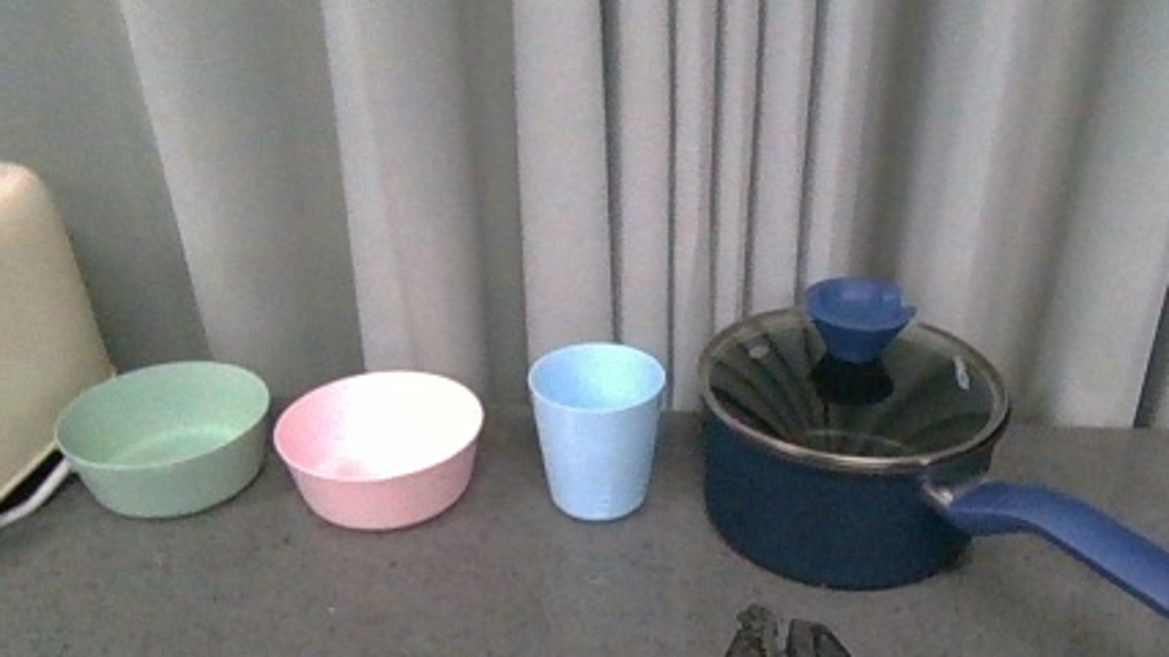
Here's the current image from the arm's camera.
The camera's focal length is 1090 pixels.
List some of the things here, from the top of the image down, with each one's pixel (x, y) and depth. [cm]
light blue cup: [595, 406]; 64.7 cm
green bowl: [176, 436]; 67.7 cm
pink bowl: [370, 450]; 66.6 cm

